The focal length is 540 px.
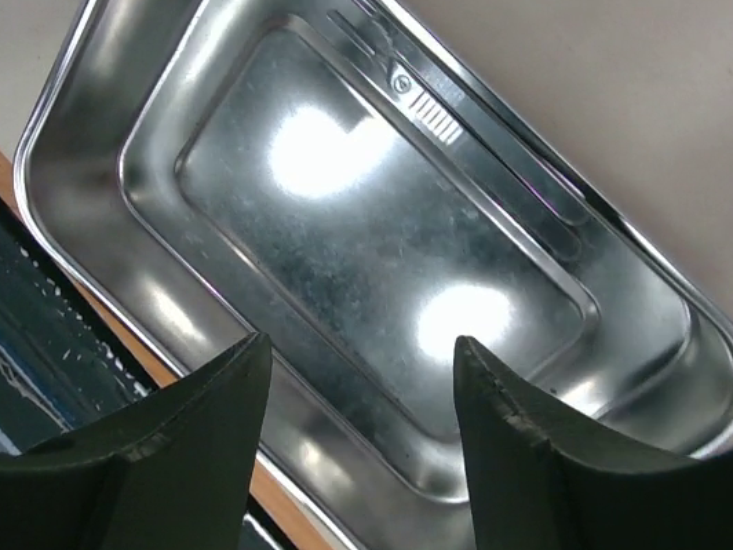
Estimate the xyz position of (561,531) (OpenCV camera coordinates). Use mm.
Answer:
(23, 30, 61)

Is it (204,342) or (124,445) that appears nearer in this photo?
(124,445)

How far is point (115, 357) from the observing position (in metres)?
0.292

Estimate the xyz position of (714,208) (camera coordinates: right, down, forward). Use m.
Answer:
(0.112, -0.021, 0.168)

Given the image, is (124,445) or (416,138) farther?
(416,138)

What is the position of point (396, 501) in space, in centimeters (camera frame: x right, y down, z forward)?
(1.3, 10.0, 23.6)

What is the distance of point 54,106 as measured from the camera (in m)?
0.195

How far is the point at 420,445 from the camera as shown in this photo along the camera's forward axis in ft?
0.775

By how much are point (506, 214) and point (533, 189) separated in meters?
0.013

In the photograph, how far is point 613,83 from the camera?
6.62 inches

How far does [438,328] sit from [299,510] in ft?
0.438

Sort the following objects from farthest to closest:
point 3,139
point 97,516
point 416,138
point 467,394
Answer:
1. point 3,139
2. point 416,138
3. point 467,394
4. point 97,516

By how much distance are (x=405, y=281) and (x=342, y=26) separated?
9.8cm

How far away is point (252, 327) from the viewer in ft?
0.813

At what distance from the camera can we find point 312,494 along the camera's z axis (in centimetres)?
20.9

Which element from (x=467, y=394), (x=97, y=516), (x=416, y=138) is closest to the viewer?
(x=97, y=516)

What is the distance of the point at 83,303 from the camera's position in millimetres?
289

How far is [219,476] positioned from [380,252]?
125mm

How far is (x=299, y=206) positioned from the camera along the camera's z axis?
22.1 centimetres

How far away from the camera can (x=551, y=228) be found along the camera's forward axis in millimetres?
189

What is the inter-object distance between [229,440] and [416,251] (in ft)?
0.386

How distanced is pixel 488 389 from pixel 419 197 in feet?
0.367
